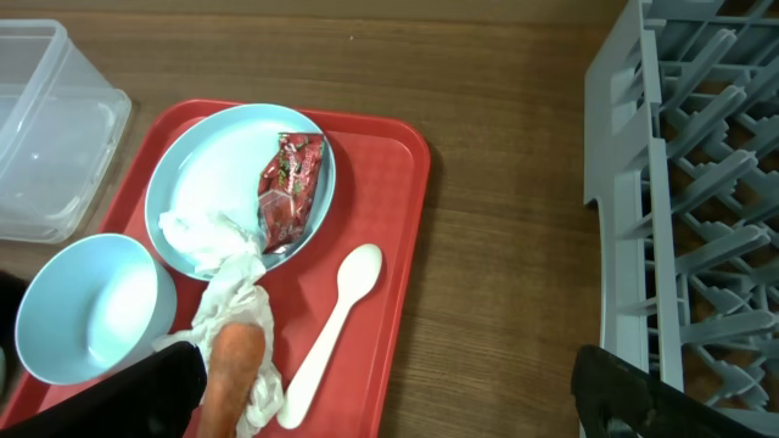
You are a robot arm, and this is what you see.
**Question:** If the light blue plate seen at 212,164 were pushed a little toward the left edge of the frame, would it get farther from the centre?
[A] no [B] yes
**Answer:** B

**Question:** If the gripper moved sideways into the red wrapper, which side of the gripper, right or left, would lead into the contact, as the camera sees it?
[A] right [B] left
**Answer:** B

